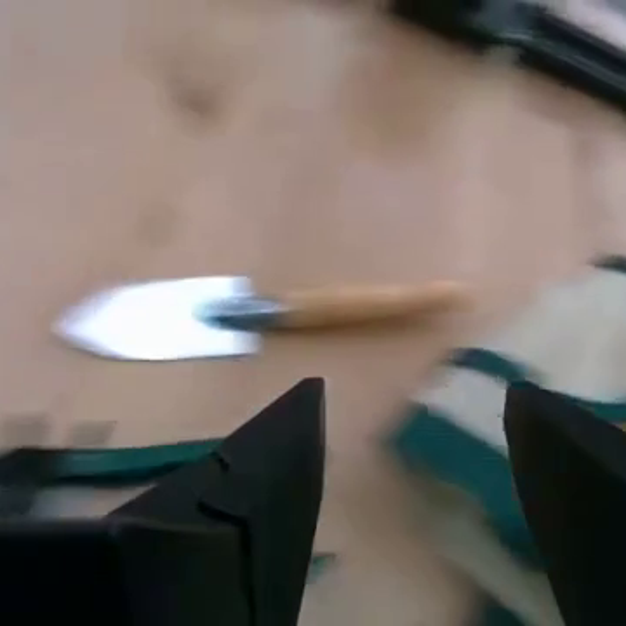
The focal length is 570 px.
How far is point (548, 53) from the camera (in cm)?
44.8
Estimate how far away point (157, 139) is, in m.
0.276
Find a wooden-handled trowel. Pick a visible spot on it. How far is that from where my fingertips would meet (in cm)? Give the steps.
Where the fingertips would meet: at (425, 410), depth ~ 10.9 cm
Wooden-handled trowel: at (192, 319), depth ~ 23.5 cm
Ahead = object depth - fingertip depth = 23.5 - 10.9 = 12.6 cm
Right of the fingertips ~ -8.5 cm
Down from the fingertips ~ -1.6 cm
Distance = sqrt(ahead**2 + right**2 + down**2) = sqrt(12.6**2 + (-8.5)**2 + (-1.6)**2) = 15.3 cm
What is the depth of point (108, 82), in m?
0.283
